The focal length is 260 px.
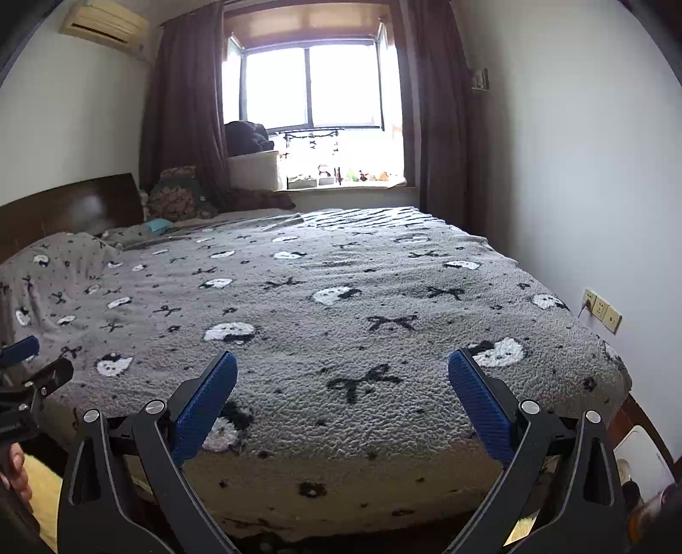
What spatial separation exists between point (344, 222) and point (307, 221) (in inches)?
7.30

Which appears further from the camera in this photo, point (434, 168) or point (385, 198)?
point (385, 198)

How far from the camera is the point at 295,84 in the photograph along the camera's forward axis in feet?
6.769

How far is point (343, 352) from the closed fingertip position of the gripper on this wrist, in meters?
0.230

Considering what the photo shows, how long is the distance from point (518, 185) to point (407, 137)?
88.2cm

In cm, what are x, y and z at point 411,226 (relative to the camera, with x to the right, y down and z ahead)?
(27.7, -20.9, 98.0)

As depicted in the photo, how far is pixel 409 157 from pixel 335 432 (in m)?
1.929

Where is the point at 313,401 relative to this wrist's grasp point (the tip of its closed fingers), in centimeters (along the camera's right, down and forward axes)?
(-3.1, 9.9, 14.2)

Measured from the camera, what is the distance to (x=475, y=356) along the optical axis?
313 millimetres

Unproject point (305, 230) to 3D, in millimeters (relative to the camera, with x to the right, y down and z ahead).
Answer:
(-137, -200, 1033)

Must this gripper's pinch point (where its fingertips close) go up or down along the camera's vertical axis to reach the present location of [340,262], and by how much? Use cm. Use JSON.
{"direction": "up", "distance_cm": 8.2}

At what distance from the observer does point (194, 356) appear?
349 millimetres

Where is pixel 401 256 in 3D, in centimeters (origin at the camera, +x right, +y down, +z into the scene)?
(16.6, -6.4, 70.0)

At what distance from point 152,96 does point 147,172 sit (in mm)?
685

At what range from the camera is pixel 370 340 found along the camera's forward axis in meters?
0.374

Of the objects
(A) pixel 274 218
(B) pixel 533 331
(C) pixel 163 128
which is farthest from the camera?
(C) pixel 163 128

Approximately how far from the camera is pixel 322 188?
5.938 feet

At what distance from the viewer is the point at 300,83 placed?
6.763 feet

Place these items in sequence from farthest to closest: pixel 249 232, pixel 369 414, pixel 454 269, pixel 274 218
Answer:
pixel 274 218
pixel 249 232
pixel 454 269
pixel 369 414

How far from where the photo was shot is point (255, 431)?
23.7 cm

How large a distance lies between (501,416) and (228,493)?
0.968 feet

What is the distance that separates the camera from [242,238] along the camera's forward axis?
1.024 m

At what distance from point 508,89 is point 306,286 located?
1821mm

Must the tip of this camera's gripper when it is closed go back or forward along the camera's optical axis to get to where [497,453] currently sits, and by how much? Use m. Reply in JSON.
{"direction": "back", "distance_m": 0.070}

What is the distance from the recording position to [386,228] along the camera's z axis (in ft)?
3.168

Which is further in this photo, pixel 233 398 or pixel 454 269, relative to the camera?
pixel 454 269

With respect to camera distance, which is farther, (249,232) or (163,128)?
(163,128)
